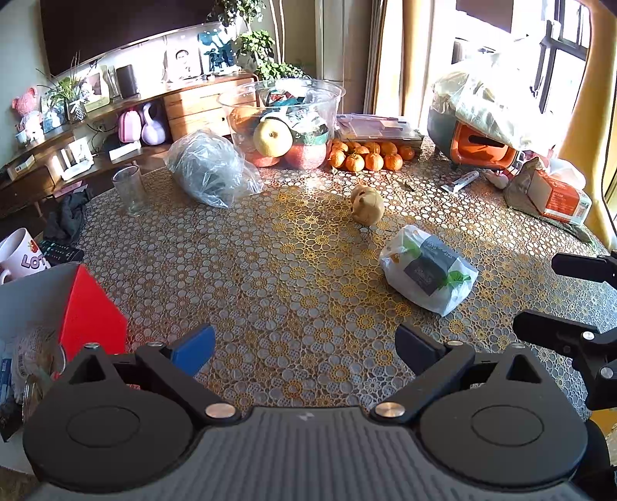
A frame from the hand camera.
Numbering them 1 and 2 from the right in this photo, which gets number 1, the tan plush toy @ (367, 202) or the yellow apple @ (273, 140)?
The tan plush toy.
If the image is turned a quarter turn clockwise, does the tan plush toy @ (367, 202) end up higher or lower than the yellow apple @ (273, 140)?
Lower.
